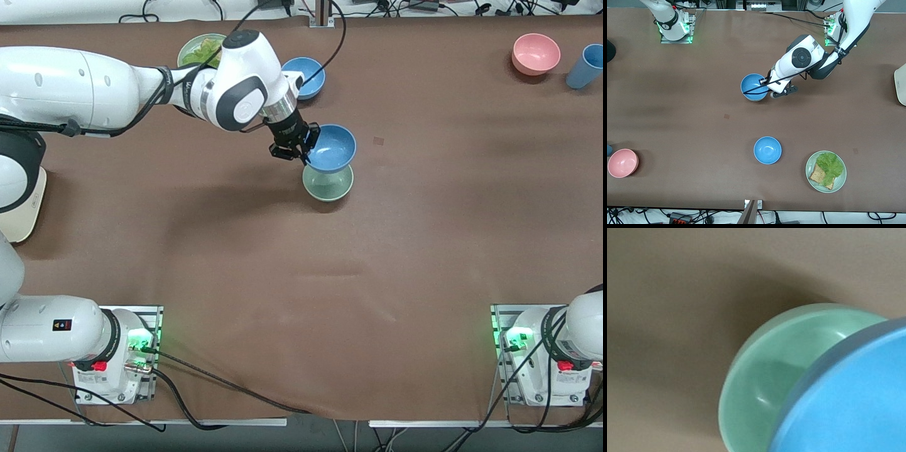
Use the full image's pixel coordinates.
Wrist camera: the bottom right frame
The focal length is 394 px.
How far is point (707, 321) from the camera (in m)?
0.264
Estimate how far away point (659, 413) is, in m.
0.285
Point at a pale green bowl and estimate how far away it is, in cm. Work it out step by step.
Location: (777, 379)
Opposite edges: (722, 437), (837, 305)
Apparent size = sqrt((837 - 722)^2 + (437 - 305)^2) = 175 px
Actual size: about 10.7 cm
Depth = focal length * actual size / apparent size = 394 * 10.7 / 175 = 24.1 cm
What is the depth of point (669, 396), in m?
0.281
